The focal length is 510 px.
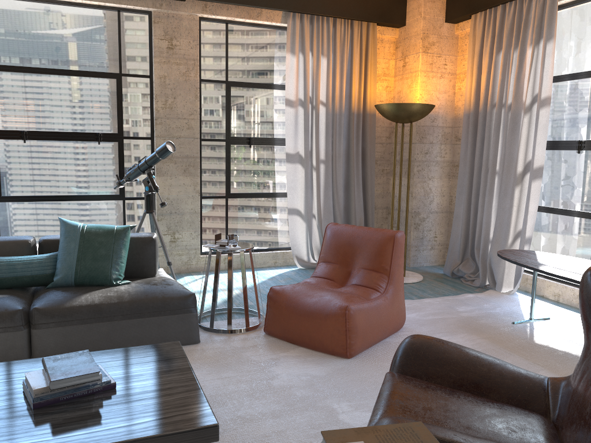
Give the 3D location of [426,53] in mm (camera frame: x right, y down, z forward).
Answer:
(1465, -1885, 5734)

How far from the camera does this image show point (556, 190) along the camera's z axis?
189 inches

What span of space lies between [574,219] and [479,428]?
3540mm

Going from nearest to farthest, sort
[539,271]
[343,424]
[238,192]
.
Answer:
1. [343,424]
2. [539,271]
3. [238,192]

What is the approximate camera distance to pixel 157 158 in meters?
4.60

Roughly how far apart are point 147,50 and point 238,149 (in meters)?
1.36

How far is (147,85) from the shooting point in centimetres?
525

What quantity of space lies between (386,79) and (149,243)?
146 inches

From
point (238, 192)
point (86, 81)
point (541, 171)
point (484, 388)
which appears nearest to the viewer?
point (484, 388)

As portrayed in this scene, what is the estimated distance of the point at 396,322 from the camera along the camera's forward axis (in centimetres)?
374

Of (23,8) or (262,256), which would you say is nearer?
(23,8)

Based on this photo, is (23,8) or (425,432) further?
(23,8)

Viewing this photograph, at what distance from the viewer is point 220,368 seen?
3.12m

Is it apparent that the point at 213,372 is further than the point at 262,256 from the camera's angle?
No

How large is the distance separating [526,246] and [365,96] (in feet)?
8.10

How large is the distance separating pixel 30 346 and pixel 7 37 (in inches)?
122

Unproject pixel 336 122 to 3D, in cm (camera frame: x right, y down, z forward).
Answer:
(46, -113, 582)

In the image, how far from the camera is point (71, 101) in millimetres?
5002

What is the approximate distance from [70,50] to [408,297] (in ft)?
13.1

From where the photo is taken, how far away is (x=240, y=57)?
219 inches

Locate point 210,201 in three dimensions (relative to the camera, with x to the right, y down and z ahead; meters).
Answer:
(-0.93, -0.23, 5.65)

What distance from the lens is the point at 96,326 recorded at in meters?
3.26

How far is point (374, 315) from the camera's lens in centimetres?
349
